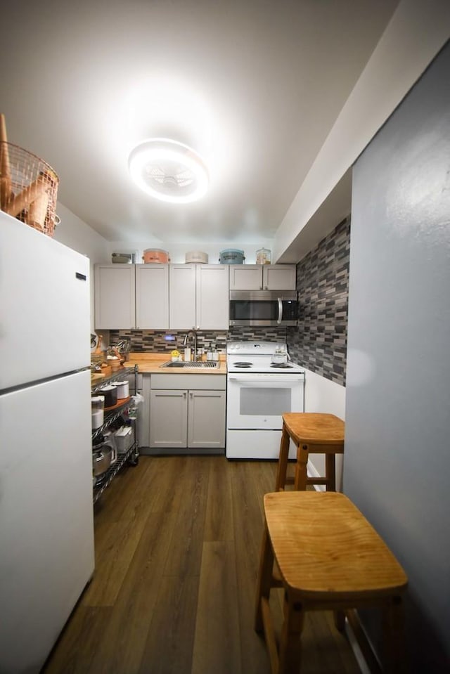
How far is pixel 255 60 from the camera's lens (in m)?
0.89

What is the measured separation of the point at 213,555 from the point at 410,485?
1130 mm

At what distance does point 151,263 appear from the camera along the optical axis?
2.53 m

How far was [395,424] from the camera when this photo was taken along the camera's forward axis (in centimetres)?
71

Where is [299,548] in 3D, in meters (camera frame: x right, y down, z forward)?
(0.21, 0.59, 0.59)

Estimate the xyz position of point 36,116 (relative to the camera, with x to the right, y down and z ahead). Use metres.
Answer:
(-1.01, -1.19, 1.14)

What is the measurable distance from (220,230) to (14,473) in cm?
249

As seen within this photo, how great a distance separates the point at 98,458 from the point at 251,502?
113 cm

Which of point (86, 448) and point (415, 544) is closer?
point (415, 544)

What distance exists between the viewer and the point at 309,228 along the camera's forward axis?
1630mm

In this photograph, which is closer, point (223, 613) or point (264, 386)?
point (223, 613)

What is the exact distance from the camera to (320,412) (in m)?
1.77

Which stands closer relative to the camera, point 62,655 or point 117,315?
point 62,655

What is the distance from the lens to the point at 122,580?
41.9 inches

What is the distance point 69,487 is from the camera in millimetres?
866

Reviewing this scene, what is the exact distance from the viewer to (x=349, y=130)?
100 cm

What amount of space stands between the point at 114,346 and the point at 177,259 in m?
1.37

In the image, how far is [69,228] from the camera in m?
2.09

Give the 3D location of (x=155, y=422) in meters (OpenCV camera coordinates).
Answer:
(-0.70, 0.86, 2.12)

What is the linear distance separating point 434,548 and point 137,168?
1.99 m

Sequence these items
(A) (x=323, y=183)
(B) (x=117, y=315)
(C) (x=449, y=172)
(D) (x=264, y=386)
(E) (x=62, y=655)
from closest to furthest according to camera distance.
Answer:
(C) (x=449, y=172) → (E) (x=62, y=655) → (A) (x=323, y=183) → (D) (x=264, y=386) → (B) (x=117, y=315)

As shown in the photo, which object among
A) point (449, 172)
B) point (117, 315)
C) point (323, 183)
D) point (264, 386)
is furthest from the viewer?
point (117, 315)

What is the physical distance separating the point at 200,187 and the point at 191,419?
1959 mm
